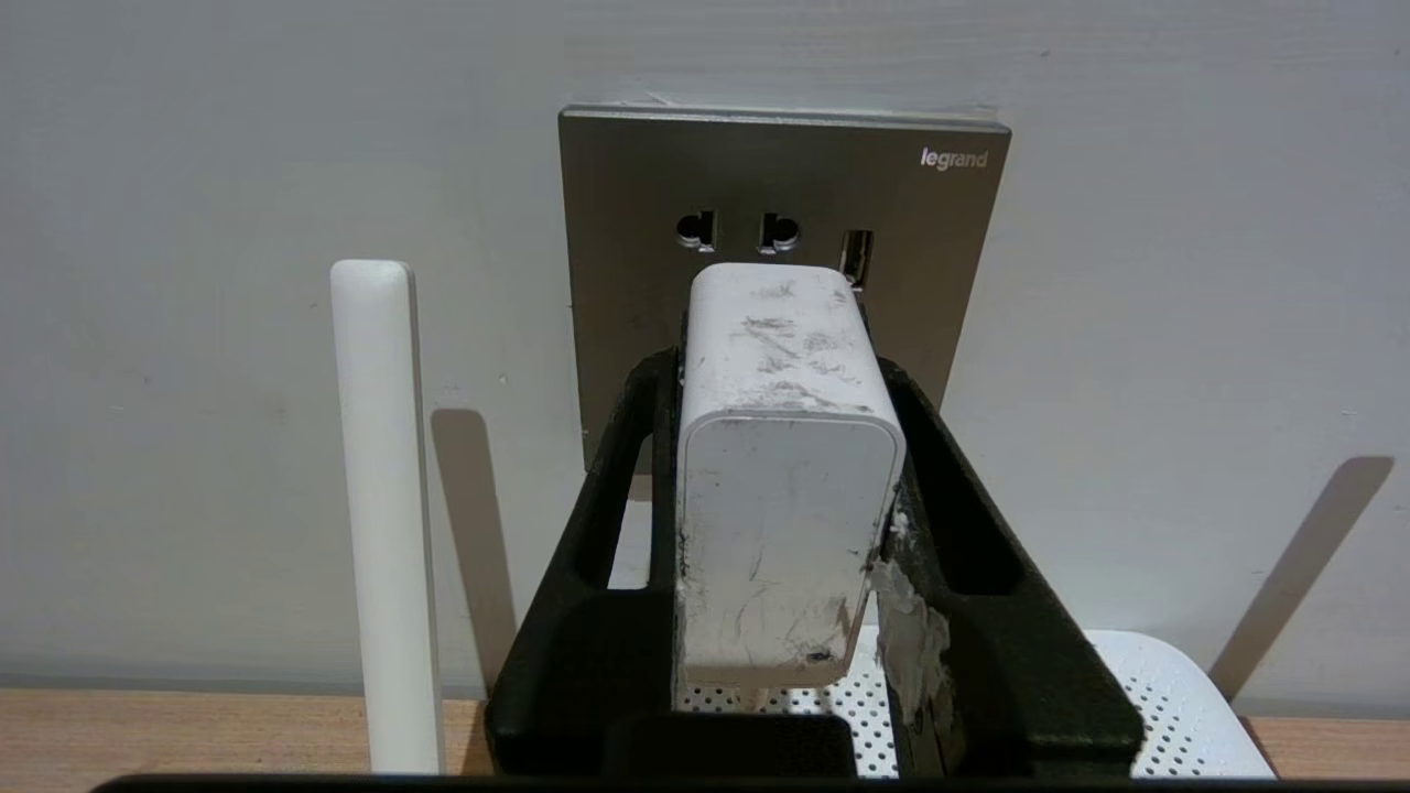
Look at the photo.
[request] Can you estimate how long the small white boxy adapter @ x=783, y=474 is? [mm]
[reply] 70
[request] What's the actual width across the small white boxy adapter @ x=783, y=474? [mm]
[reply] 30
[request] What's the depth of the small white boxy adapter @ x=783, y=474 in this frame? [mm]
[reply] 95
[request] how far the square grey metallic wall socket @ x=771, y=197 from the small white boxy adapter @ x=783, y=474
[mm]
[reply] 66
